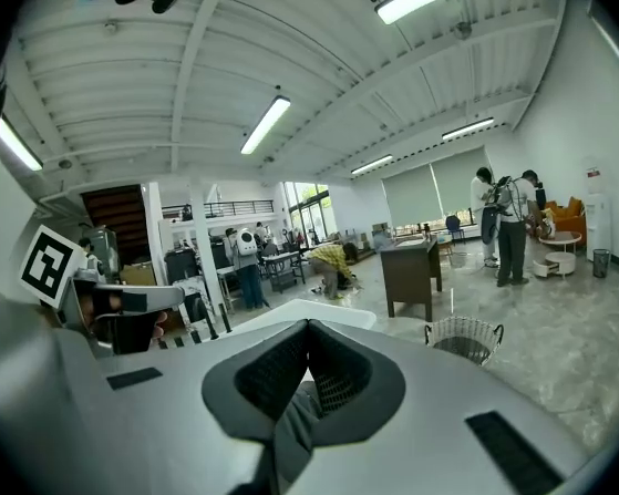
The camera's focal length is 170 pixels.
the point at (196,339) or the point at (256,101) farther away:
The point at (256,101).
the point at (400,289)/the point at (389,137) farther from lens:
The point at (389,137).
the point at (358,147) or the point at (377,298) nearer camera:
The point at (377,298).
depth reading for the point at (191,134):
1.88 metres.
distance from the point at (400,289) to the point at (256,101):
2.79 metres.
